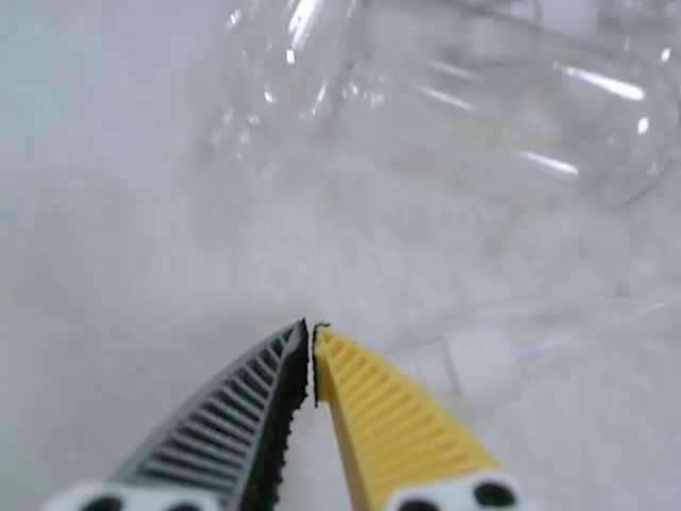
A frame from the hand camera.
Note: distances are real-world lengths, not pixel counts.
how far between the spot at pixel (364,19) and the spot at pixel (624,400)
6.2 inches
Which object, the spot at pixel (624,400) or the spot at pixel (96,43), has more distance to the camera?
The spot at pixel (96,43)
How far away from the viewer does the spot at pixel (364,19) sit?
7.3 inches
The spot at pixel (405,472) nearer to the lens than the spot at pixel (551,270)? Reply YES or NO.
YES
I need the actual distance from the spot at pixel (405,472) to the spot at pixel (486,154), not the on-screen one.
4.5 inches
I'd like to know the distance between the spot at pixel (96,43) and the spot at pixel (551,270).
8.0 inches
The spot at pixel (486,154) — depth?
6.5 inches
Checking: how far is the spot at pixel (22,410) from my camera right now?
6.6 inches
